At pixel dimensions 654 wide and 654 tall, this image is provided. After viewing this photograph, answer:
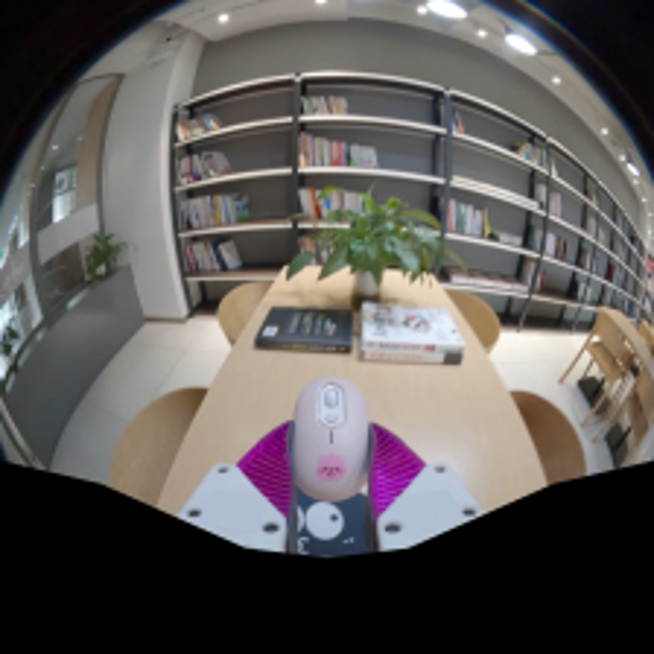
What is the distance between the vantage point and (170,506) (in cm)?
26.9

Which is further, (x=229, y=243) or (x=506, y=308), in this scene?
(x=506, y=308)

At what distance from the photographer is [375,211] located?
27.83 inches

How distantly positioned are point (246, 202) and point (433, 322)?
1.964m

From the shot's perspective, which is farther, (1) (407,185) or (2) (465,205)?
(1) (407,185)

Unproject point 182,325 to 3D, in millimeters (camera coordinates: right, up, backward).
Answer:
(-1404, 6, -2193)

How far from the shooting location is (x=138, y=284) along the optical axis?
2039 mm

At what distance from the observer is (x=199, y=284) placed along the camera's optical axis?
246.6cm

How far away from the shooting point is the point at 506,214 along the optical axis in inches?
71.34

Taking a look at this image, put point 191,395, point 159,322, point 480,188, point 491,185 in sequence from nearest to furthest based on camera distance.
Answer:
point 191,395, point 480,188, point 491,185, point 159,322

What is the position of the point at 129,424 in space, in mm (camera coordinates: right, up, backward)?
(-444, -222, -406)

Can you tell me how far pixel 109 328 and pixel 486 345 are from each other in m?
2.749

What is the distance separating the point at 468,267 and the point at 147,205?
3058 mm

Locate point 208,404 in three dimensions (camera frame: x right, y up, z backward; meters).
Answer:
(-0.249, -0.164, -0.478)

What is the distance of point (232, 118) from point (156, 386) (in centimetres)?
227.1

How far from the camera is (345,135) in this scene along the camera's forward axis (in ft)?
5.384

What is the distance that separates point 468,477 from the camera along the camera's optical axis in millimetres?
333

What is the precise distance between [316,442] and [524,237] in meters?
2.838

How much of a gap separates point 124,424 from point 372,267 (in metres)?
1.746

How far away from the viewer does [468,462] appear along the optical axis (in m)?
0.359

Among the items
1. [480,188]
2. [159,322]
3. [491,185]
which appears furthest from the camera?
[159,322]

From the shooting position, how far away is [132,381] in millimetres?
1513

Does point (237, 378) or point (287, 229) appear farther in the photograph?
point (287, 229)
